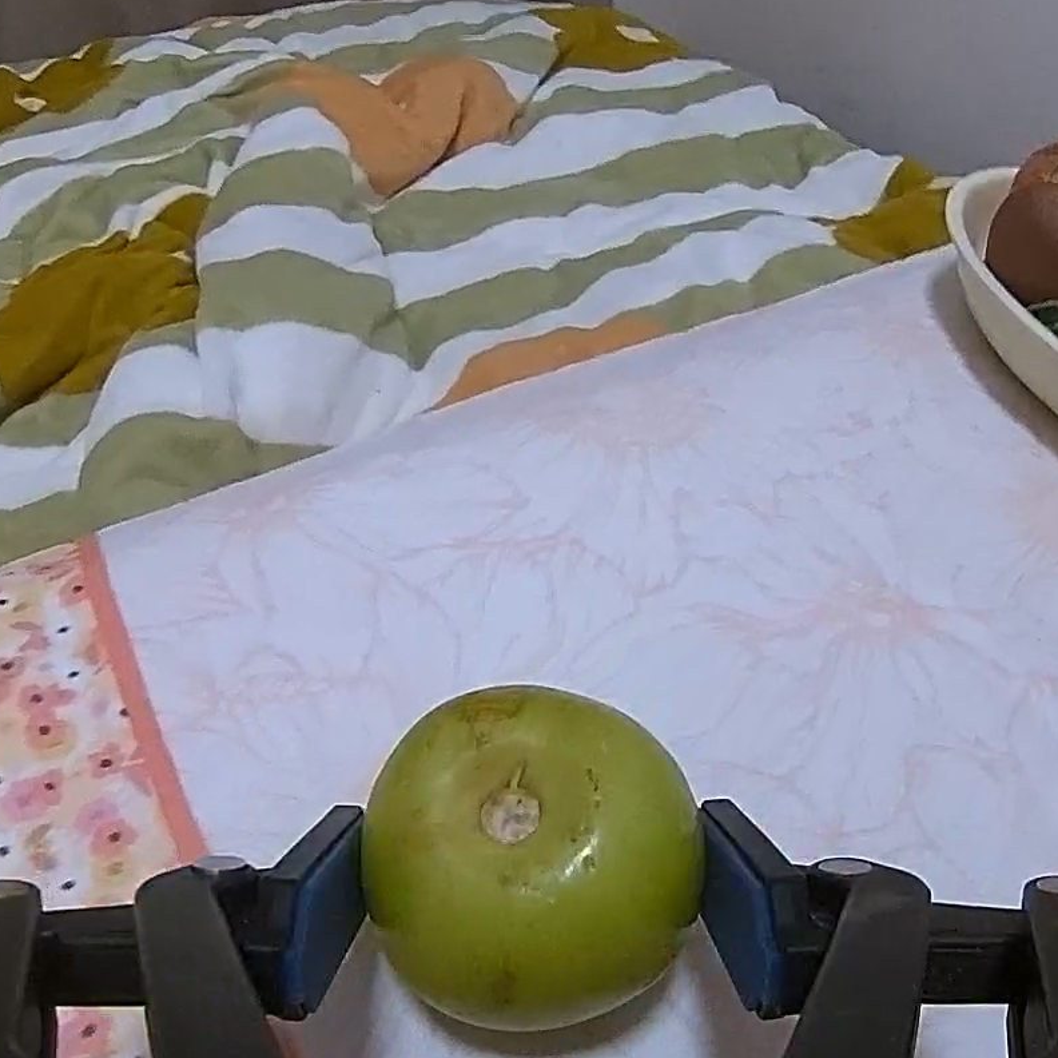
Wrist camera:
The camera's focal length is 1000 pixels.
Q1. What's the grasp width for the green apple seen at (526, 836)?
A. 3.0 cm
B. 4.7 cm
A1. B. 4.7 cm

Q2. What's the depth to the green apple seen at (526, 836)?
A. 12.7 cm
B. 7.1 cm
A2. A. 12.7 cm

